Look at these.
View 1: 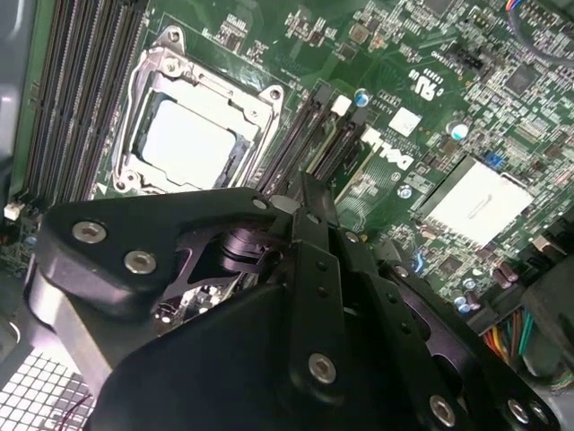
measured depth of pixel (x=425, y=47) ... 169 millimetres
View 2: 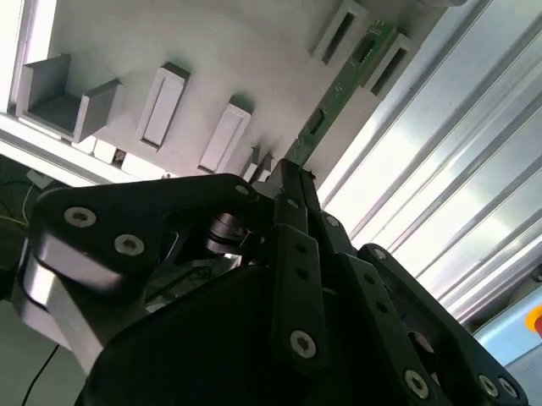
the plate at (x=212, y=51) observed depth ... 211 millimetres
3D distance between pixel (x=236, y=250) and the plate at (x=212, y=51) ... 150 millimetres
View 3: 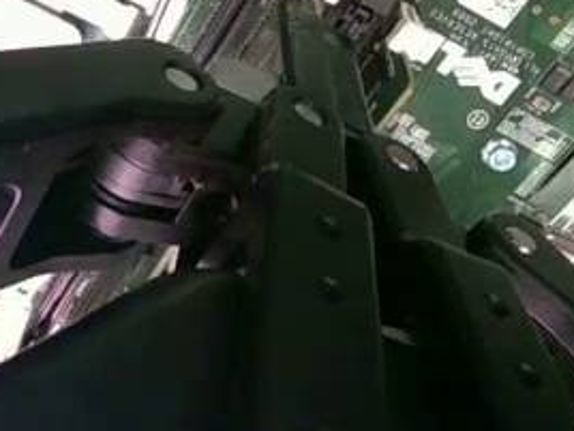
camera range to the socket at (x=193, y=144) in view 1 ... 193 millimetres
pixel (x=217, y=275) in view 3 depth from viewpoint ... 92 millimetres
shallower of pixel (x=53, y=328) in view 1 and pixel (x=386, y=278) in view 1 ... pixel (x=53, y=328) in view 1
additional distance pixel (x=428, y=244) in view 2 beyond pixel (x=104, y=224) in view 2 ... 219 millimetres
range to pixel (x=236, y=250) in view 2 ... 114 millimetres
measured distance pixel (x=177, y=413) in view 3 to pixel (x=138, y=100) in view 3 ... 46 millimetres
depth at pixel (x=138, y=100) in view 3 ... 107 millimetres
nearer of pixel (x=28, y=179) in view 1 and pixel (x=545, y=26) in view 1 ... pixel (x=545, y=26) in view 1
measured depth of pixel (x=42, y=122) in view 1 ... 195 millimetres
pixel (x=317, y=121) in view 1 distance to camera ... 188 millimetres
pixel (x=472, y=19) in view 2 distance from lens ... 204 millimetres
